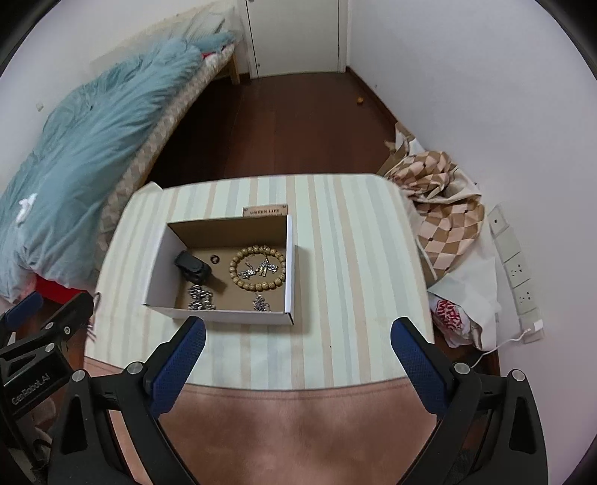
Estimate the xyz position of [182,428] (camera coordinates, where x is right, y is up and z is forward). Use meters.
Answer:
(-0.156, -0.246, 0.203)

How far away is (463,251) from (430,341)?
44.1 centimetres

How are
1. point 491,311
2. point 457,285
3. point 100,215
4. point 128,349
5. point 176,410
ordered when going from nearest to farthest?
point 176,410, point 128,349, point 100,215, point 491,311, point 457,285

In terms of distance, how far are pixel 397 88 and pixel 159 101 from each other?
4.070 ft

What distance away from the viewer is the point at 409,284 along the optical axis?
0.30 m

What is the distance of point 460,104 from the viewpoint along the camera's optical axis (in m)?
0.60

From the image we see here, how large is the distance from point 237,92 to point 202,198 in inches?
70.01

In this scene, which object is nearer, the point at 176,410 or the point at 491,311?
the point at 176,410

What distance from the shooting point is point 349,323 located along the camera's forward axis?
0.905 feet

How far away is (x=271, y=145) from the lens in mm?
1180

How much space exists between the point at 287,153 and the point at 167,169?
0.71 meters

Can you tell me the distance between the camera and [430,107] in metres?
0.81

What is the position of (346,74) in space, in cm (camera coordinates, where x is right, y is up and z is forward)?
(46.7, 165.6, 180.0)

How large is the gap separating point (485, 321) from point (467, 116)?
699mm

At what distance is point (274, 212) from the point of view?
37.1 cm

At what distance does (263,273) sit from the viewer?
314 mm

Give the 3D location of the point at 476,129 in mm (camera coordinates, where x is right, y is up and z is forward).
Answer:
(621, 407, 559)

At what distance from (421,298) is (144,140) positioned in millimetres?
787

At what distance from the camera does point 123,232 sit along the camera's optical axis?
0.37 metres

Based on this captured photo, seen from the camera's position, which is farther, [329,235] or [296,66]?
[296,66]

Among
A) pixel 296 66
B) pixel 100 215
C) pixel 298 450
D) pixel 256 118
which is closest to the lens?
pixel 298 450

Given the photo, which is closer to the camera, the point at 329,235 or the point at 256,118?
the point at 329,235

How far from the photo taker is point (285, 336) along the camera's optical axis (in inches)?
10.71
